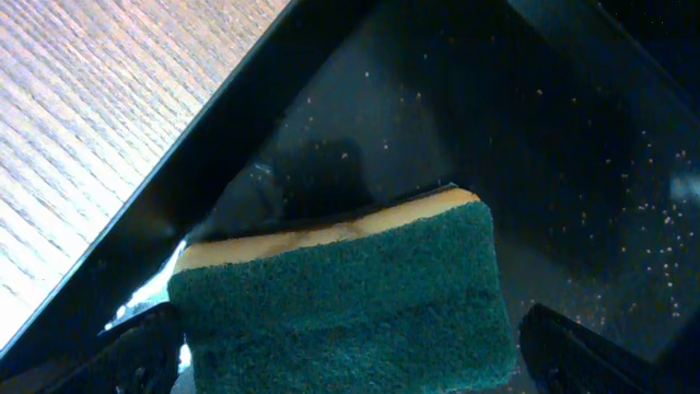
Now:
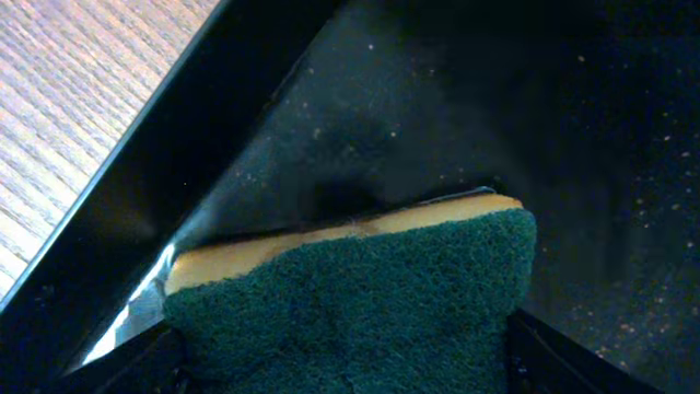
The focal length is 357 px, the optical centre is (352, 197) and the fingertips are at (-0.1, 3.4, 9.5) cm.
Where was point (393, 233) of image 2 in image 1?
[377, 234]
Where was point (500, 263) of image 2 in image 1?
[464, 249]
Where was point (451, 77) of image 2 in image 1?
[433, 101]
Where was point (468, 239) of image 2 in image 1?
[436, 233]
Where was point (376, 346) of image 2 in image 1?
[367, 320]
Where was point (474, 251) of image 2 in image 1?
[441, 242]
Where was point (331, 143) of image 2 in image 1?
[327, 155]
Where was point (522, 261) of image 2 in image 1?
[483, 244]
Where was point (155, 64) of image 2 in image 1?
[184, 80]
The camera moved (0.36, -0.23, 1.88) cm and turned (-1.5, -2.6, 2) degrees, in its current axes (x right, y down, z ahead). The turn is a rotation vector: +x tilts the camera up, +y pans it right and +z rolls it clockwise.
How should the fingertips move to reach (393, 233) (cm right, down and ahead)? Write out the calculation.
Same point in image 1: (377, 234)
Lens distortion: small
Corrected for the turn = (377, 234) rotated by (1.5, 2.6, -2) degrees = (394, 224)
Parallax in y = 224 − 233 = -9 px, too small to triangulate
Depth ≈ 7.6 cm
Right of the camera = (x − centre x) × depth / focal length = (393 − 352) × 7.6 / 357 = 0.9 cm
Down from the camera = (y − centre y) × depth / focal length = (233 − 197) × 7.6 / 357 = 0.8 cm
Offset = (right, down, depth) − fingertips = (0.9, 0.8, 7.6) − (-0.1, 3.4, 9.5) = (1.0, -2.6, -1.9) cm
Between the fingers? no
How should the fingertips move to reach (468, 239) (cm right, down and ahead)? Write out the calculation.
Same point in image 1: (436, 233)
Lens distortion: small
Corrected for the turn = (436, 233) rotated by (1.5, 2.6, -2) degrees = (454, 221)
Parallax in y = 221 − 239 = -18 px
Pixels from centre = 221 − 197 = 24 px
Depth = (focal length × move down − pixels from centre × move ahead) / parallax = (357 × (-0.23) − 24 × 1.88) / (-18) = (-82.11 − 45.12) / (-18) = -127.23 / (-18) = 7.1 cm
Right of the camera = (x − centre x) × depth / focal length = (468 − 352) × 7.1 / 357 = 2.3 cm
Down from the camera = (y − centre y) × depth / focal length = (239 − 197) × 7.1 / 357 = 0.8 cm
Offset = (right, down, depth) − fingertips = (2.3, 0.8, 7.1) − (-0.1, 3.4, 9.5) = (2.4, -2.6, -2.4) cm
Between the fingers? no
